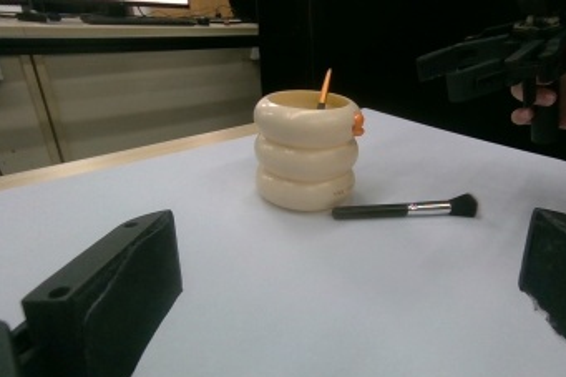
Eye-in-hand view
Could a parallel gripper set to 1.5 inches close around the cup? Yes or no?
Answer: No
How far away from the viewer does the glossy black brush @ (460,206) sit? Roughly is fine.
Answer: The glossy black brush @ (460,206) appears at a camera distance of 14 inches.
